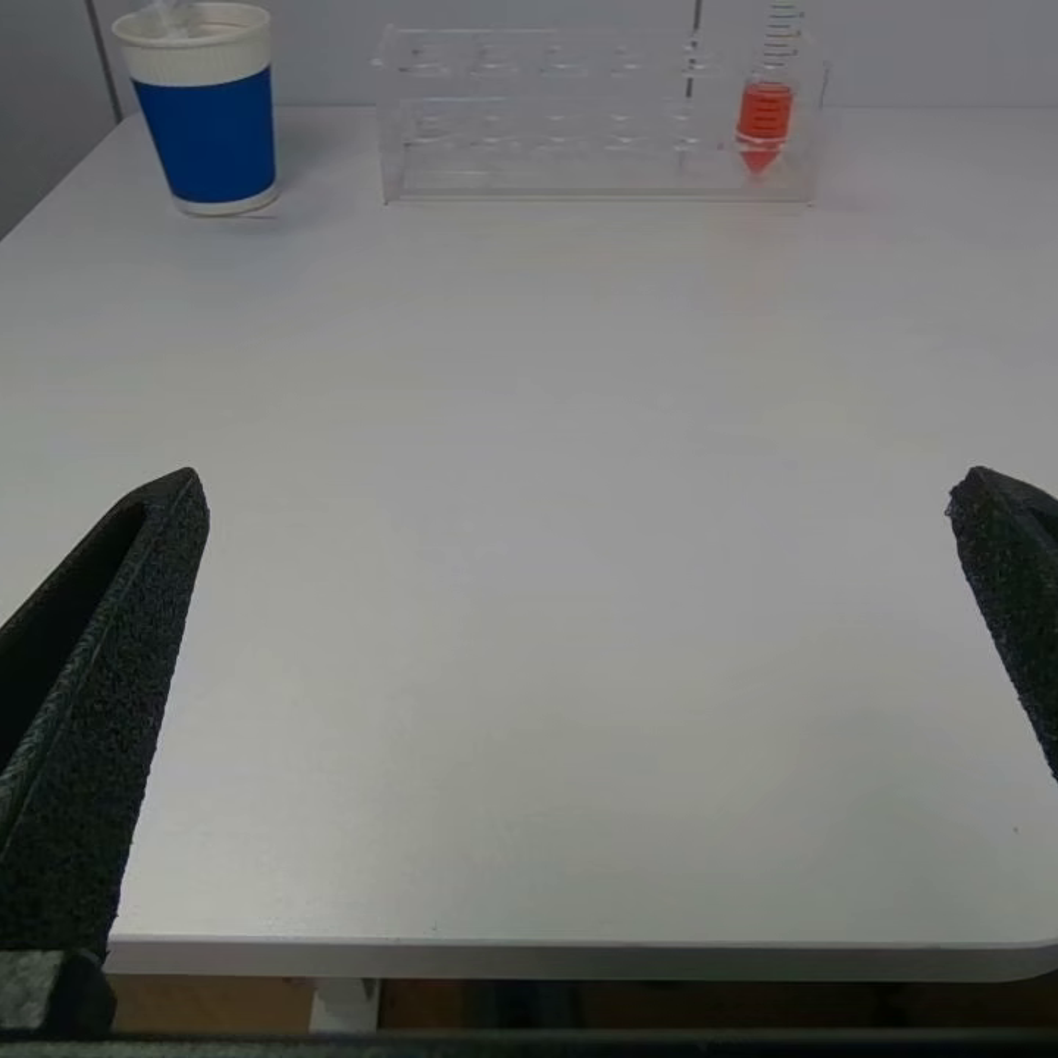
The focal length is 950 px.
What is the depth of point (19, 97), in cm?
70.8
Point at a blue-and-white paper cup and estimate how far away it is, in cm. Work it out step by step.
Position in the image: (200, 68)
Endpoints: (145, 112), (273, 106)
Size in the image = sqrt((273 - 145)^2 + (112 - 106)^2) = 128 px
True size: about 6.5 cm
Distance from the camera = focal length * true size / size in the image = 950 * 6.5 / 128 = 48.2 cm
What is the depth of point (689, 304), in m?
0.44
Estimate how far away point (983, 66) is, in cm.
64.5
